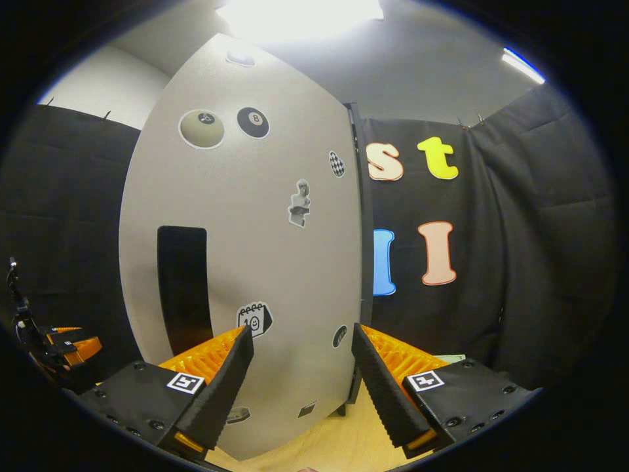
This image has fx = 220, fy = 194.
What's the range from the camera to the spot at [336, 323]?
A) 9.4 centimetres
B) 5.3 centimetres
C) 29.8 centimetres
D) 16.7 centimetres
C) 29.8 centimetres

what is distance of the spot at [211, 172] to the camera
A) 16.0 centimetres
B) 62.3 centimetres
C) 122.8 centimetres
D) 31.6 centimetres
A) 16.0 centimetres

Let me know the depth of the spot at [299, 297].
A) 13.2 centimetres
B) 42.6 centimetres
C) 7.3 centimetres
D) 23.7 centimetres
D) 23.7 centimetres

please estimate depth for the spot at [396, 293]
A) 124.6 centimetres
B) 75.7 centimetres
B) 75.7 centimetres

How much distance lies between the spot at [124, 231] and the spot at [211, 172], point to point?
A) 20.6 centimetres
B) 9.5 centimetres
B) 9.5 centimetres

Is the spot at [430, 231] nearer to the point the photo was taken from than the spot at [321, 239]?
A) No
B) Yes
A) No

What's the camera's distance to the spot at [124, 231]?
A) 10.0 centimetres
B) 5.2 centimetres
A) 10.0 centimetres

